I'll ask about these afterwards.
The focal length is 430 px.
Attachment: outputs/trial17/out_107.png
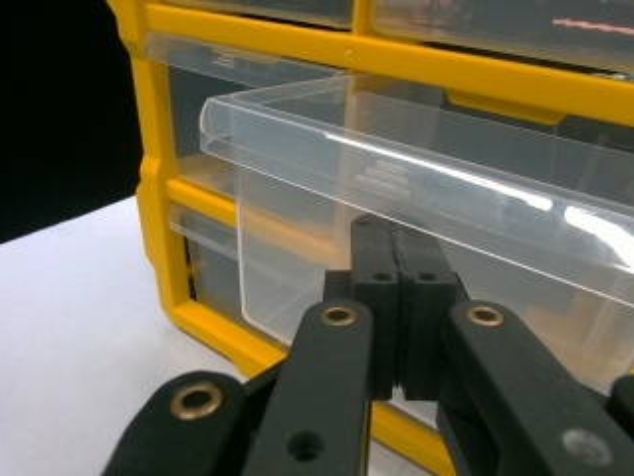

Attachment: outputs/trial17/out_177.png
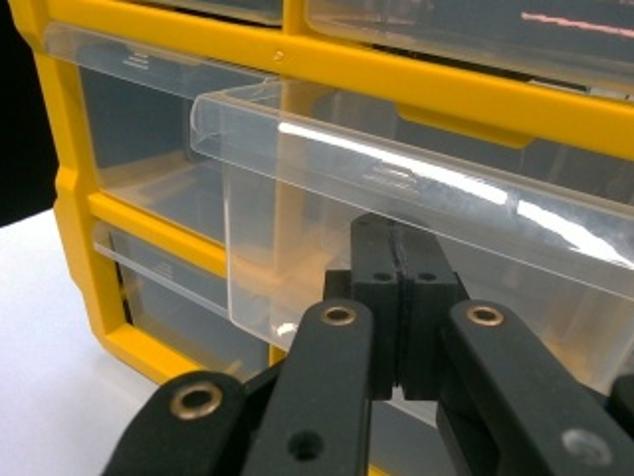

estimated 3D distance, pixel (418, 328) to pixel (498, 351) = 0.8 inches
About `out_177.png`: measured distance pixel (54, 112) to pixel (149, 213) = 2.6 inches
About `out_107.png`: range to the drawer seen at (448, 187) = 3.4 inches
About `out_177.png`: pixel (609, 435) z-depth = 1.8 inches
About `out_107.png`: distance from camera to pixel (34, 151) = 32.2 inches
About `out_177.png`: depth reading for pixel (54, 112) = 8.7 inches
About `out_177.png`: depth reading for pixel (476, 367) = 2.4 inches
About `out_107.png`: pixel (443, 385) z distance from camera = 3.2 inches
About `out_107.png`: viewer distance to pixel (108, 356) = 12.0 inches
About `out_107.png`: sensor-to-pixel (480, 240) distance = 3.4 inches
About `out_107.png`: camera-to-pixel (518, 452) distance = 2.0 inches
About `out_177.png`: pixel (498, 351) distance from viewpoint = 2.5 inches
